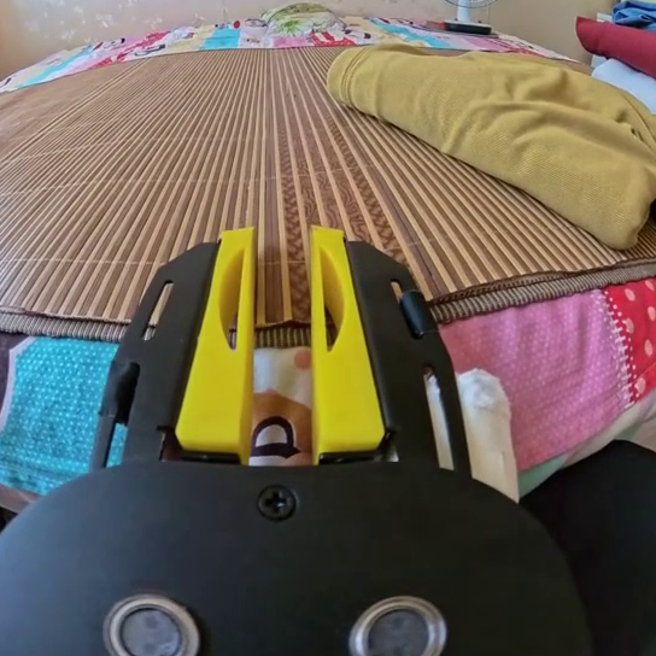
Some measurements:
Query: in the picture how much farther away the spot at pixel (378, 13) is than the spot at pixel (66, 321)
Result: 1.021 m
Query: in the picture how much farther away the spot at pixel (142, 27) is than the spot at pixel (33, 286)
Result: 0.867 m
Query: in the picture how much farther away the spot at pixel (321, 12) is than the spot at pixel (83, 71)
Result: 0.344 m
